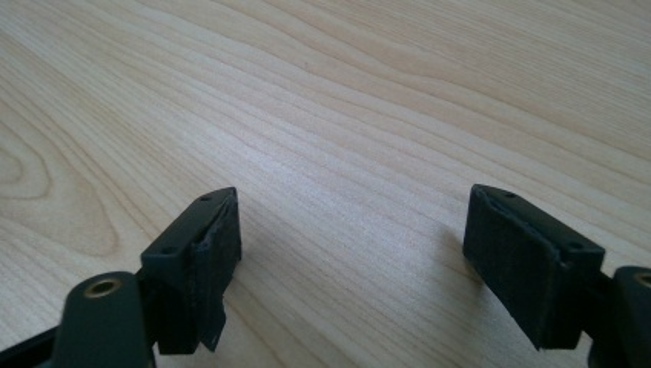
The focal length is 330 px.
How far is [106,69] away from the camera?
14.7cm

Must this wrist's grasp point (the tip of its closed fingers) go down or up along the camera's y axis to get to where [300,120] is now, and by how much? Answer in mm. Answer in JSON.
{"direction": "up", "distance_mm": 32}

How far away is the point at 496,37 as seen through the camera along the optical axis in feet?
0.509

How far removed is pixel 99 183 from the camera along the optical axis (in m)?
0.119

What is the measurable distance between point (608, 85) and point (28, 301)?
227mm

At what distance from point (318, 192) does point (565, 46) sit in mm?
135

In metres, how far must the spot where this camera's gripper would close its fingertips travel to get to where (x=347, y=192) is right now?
0.007

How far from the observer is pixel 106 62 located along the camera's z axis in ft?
0.490

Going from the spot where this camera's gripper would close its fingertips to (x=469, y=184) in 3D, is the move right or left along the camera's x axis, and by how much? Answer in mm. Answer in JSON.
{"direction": "right", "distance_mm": 43}

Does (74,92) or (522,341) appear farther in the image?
(74,92)

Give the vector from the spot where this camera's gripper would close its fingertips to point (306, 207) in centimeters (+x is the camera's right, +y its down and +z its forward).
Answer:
(-1.5, 0.2, 0.3)

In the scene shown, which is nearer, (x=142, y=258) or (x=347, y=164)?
(x=142, y=258)

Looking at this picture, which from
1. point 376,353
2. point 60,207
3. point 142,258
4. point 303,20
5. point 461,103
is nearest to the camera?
point 142,258

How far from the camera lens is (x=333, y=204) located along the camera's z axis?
116mm

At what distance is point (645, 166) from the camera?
0.122 meters

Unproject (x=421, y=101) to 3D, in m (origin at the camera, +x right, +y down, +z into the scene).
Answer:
(0.040, -0.034, 0.137)

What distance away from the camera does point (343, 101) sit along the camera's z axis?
0.449ft

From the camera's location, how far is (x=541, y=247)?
63mm

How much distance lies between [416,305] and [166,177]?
0.314 ft

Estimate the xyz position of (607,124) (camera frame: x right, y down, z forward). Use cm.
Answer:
(11.1, -2.3, 13.0)

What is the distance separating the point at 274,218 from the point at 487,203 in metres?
0.066

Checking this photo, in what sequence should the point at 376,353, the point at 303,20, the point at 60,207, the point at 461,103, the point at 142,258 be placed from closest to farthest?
the point at 142,258 < the point at 376,353 < the point at 60,207 < the point at 461,103 < the point at 303,20

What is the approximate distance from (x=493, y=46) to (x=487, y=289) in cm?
11.1

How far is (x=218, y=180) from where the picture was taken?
121mm

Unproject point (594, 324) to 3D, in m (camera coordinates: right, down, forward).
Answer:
(0.049, 0.026, 0.060)

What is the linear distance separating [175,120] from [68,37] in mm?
80

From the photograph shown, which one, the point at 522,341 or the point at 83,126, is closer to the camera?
the point at 522,341
